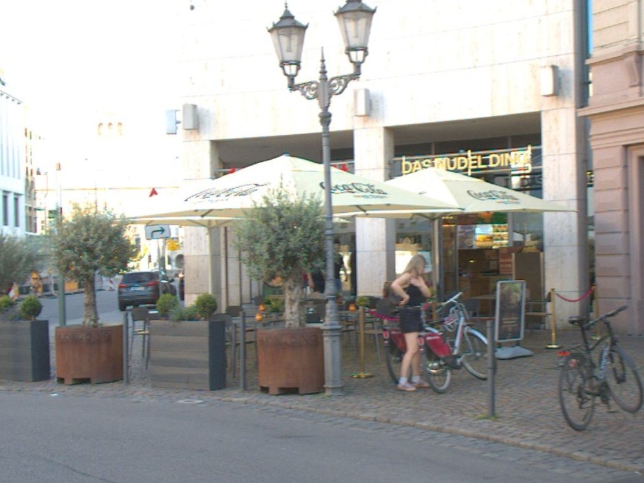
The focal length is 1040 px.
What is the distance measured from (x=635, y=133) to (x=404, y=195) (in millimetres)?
5389

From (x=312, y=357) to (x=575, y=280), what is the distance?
30.4 feet

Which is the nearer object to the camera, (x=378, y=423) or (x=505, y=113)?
(x=378, y=423)

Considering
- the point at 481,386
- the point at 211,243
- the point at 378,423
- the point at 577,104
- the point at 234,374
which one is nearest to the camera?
the point at 378,423

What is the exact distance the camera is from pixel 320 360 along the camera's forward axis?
12515 millimetres

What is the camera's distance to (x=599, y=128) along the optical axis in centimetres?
1929

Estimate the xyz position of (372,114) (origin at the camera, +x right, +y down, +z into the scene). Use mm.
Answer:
(1128, -2650, 22861)

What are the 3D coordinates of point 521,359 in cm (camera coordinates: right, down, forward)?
(289, 163, 1493)

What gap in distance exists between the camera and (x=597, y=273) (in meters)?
19.3

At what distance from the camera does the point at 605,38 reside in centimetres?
1920

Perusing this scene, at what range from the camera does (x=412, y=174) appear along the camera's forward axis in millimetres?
18744

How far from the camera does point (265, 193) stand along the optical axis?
1396cm

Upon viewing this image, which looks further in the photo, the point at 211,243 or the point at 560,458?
the point at 211,243

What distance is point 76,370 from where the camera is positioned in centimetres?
1460

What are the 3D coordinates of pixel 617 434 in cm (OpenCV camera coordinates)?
(269, 168, 932)

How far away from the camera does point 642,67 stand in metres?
18.3

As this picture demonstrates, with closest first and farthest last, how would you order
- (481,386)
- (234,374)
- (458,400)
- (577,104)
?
(458,400) < (481,386) < (234,374) < (577,104)

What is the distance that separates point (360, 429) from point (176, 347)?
427cm

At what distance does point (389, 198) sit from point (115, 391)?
4.55 metres

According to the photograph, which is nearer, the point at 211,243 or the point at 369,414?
the point at 369,414

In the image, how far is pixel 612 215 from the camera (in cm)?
1903

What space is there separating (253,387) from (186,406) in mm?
1864

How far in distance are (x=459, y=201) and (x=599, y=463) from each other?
8478 millimetres
